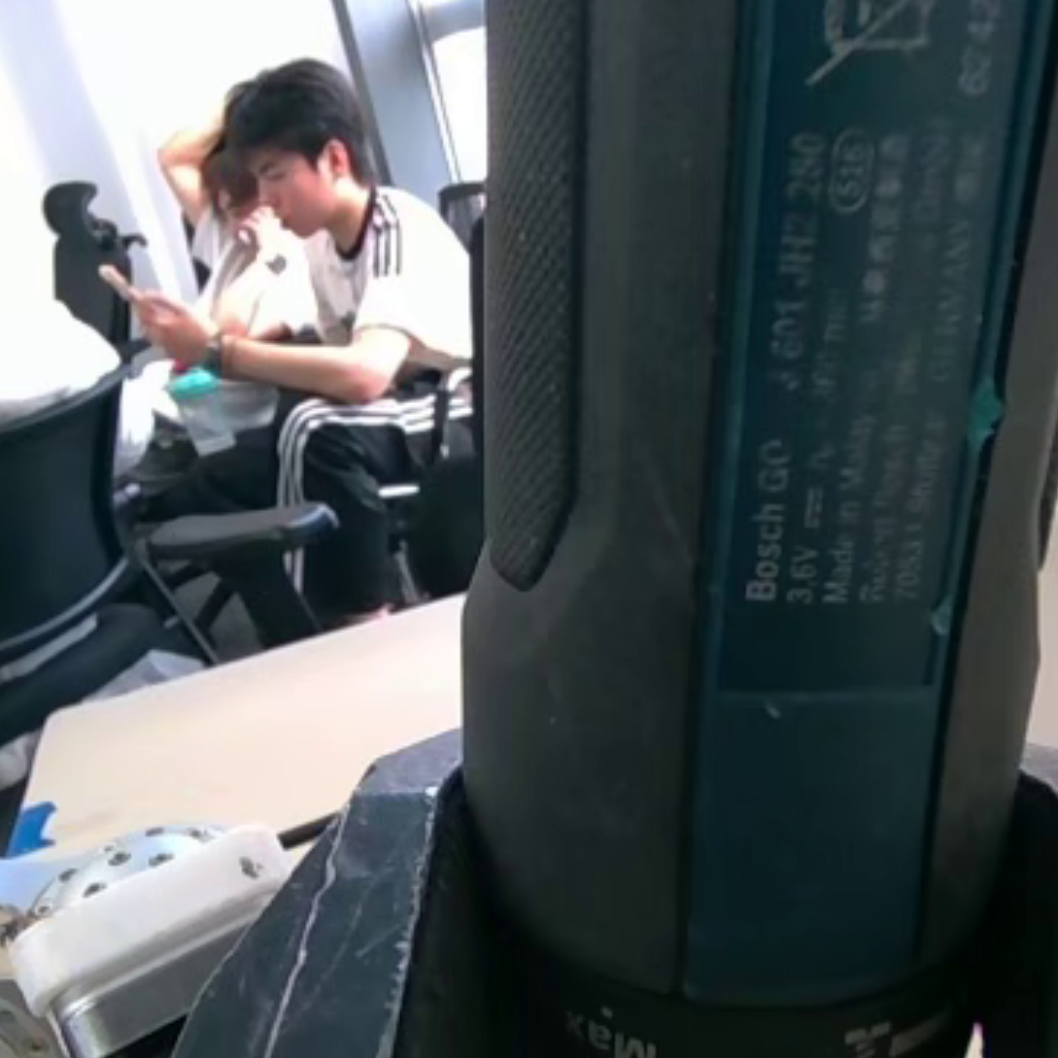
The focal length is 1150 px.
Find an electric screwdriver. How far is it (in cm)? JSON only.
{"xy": [805, 170], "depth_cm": 5.5}
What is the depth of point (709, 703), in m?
0.063
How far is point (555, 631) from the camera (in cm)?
6.5
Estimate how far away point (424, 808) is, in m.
0.074
